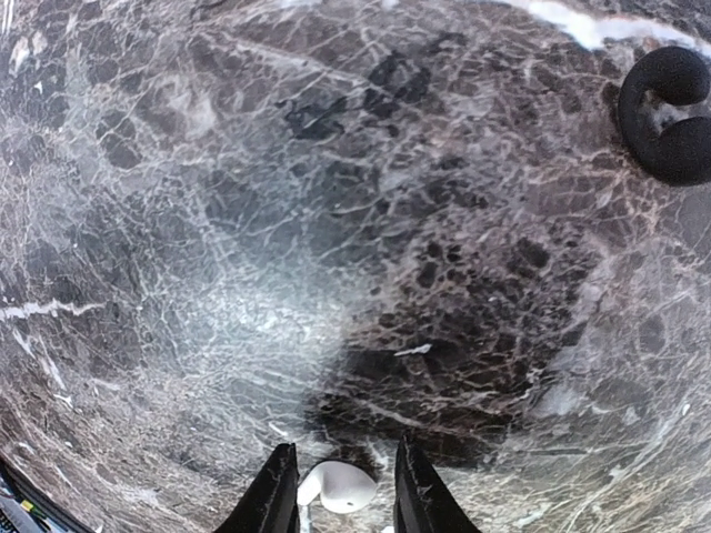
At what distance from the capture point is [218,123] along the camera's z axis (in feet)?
0.258

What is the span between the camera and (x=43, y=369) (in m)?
0.139

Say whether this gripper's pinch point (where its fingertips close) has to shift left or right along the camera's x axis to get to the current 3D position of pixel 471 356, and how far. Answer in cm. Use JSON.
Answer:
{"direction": "right", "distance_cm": 2.8}

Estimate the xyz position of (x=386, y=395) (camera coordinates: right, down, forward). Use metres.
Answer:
(0.010, 0.032, 0.091)

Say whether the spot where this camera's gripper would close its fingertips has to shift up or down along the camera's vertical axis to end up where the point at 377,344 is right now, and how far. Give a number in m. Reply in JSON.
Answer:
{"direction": "up", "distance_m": 0.034}

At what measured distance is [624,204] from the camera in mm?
63

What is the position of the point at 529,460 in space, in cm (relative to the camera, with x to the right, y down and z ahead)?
(5.1, 5.3, 8.8)

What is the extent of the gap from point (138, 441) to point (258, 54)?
148mm

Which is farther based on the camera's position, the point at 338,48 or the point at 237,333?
the point at 237,333

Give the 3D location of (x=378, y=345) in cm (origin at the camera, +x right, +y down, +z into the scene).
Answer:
(0.8, 1.8, 8.7)

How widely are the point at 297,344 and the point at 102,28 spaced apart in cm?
10.4

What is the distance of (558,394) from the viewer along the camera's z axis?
0.261 feet

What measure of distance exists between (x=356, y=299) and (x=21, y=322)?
16.2 centimetres

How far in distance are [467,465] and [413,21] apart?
0.109 m

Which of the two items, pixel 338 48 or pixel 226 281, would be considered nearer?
pixel 338 48

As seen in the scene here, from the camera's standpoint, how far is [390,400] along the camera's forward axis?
0.091 metres

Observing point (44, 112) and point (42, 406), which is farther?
point (42, 406)

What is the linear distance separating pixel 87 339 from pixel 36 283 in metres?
0.035

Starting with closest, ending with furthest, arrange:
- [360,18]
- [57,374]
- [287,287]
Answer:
[360,18]
[287,287]
[57,374]

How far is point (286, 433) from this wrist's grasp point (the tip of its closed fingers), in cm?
2.1

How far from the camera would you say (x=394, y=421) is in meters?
0.093

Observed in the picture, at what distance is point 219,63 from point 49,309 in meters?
0.119

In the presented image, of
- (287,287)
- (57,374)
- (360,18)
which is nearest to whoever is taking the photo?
(360,18)

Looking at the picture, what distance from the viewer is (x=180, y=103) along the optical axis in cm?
7.9

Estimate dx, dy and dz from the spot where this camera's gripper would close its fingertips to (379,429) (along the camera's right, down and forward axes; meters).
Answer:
(0.009, -0.009, 0.002)

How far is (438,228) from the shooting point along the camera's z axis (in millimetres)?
75

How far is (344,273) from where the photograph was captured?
83 mm
